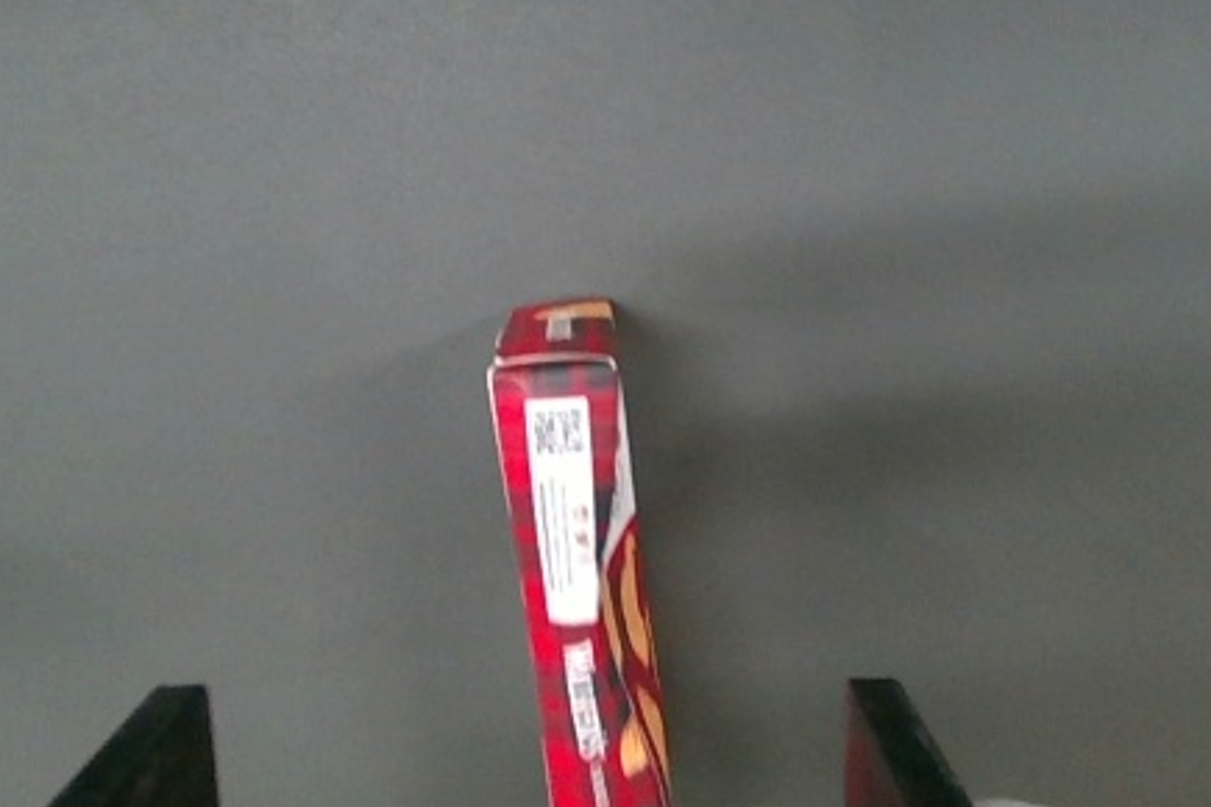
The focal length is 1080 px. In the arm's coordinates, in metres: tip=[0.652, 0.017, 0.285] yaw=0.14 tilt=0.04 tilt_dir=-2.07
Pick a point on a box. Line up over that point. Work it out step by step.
Box: pixel (552, 377)
Spot straight below the gripper: (570, 413)
Gap right in the picture: about -0.006 m
Gap up in the picture: about 0.011 m
Picture right, in the arm's axes = (cos(yaw), sin(yaw)) = (cos(0.14), sin(0.14)) = (0.990, 0.140)
Picture up, in the arm's axes = (-sin(yaw), cos(yaw)) = (-0.140, 0.990)
Move = gap right * picture right + gap up * picture up = -0.006 * (0.990, 0.140) + 0.011 * (-0.140, 0.990) = (-0.007, 0.010) m
Target = tip + move = (0.652, 0.017) + (-0.007, 0.010) = (0.645, 0.027) m
Distance to move = sqrt((-0.007)^2 + 0.010^2) = 0.012 m
Already lined up (within 0.02 m)? 0.012 < 0.02, so yes
